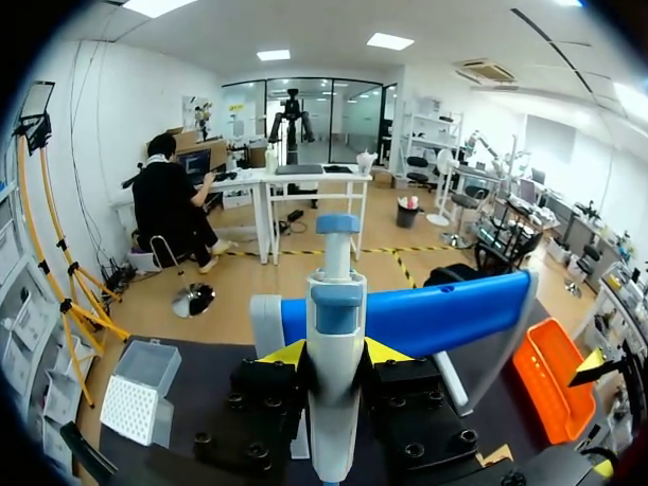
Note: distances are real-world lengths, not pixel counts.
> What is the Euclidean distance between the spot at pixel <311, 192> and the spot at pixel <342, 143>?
3.03 m
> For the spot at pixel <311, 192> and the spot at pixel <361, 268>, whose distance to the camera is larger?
the spot at pixel <311, 192>
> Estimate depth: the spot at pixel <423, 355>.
0.17 m
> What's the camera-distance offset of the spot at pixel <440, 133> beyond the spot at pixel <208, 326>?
2.64 m
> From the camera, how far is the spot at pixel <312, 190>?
3.02 m
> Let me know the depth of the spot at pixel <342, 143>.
5.33 m
